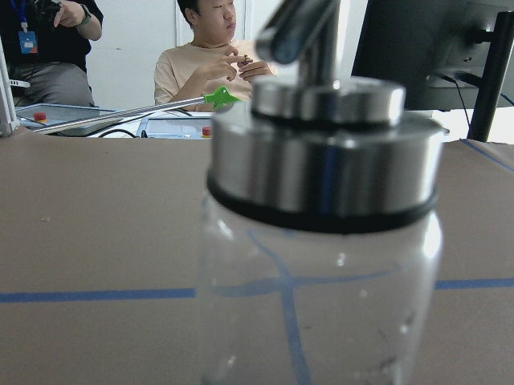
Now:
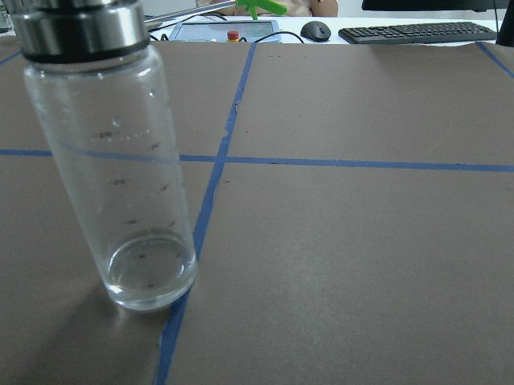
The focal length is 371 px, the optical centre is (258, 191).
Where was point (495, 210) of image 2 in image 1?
out of view
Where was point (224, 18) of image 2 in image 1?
[188, 113]
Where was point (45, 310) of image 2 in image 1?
out of view
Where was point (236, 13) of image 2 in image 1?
[198, 109]
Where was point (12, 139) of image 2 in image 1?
out of view
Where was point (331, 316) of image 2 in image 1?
out of view
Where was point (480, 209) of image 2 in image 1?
out of view
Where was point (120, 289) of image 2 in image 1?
out of view
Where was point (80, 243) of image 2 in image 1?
out of view
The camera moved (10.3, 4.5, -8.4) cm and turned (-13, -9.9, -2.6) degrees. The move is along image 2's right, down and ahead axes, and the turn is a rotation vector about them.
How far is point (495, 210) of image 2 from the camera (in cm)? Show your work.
Same point in image 1: out of view, so can't triangulate
Depth ≈ 30.8 cm
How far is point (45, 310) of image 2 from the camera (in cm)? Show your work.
Same point in image 1: out of view, so can't triangulate
Depth ≈ 23.0 cm
